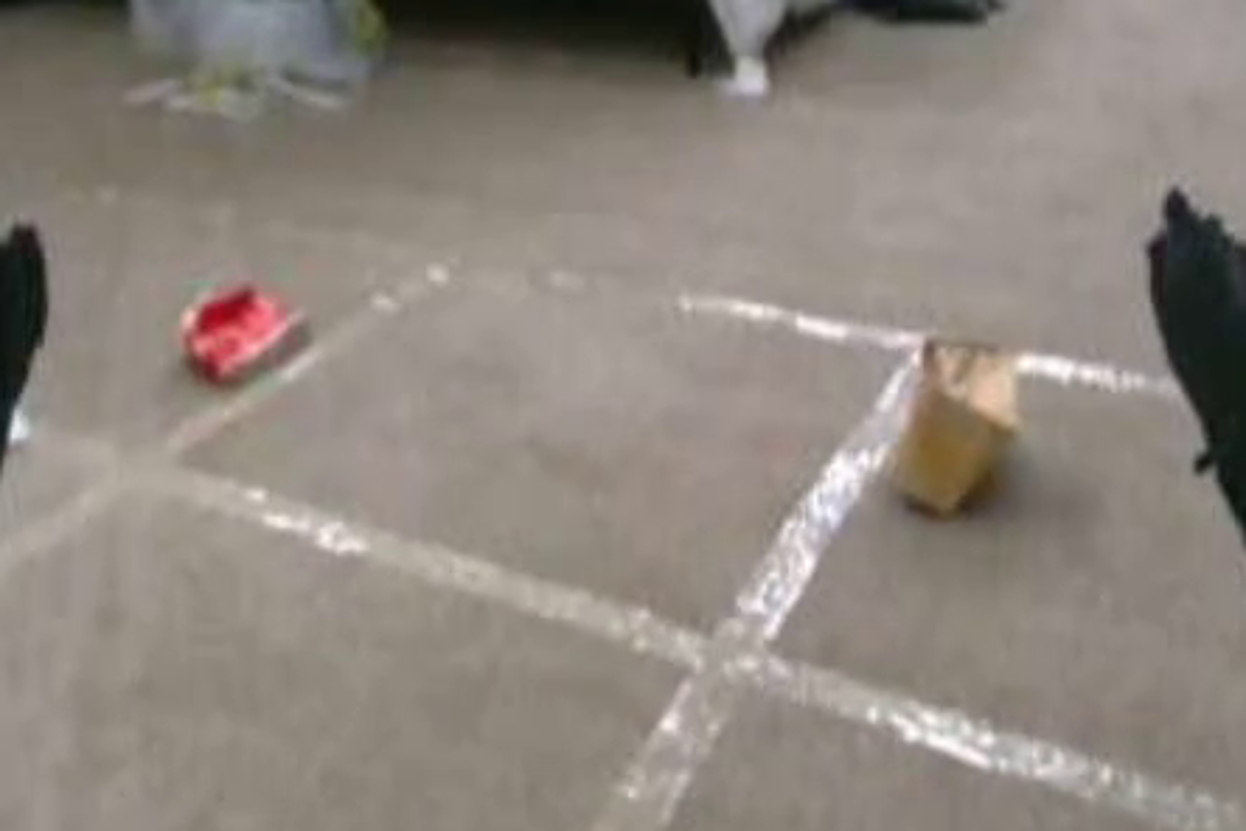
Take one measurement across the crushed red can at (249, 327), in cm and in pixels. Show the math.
Actual span: about 12.8 cm
Edges: (189, 358), (287, 309)
Apparent span = sqrt((287 - 189)^2 + (358 - 309)^2) = 110 px
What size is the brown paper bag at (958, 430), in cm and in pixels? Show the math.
Actual span: about 14.9 cm
Edges: (936, 511), (982, 349)
Apparent span = sqrt((982 - 936)^2 + (511 - 349)^2) = 168 px
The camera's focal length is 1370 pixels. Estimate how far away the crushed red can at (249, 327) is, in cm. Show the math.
Depth = focal length * actual span / apparent span = 1370 * 12.8 / 110 = 159.4 cm
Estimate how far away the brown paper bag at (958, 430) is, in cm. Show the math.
Depth = focal length * actual span / apparent span = 1370 * 14.9 / 168 = 121.5 cm
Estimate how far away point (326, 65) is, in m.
2.675
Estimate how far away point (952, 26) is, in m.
2.961
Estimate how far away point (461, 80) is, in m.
2.682
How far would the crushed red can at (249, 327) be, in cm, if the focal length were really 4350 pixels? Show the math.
Depth = focal length * actual span / apparent span = 4350 * 12.8 / 110 = 506.2 cm
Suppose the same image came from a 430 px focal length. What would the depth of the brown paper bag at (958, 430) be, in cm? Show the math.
Depth = focal length * actual span / apparent span = 430 * 14.9 / 168 = 38.1 cm
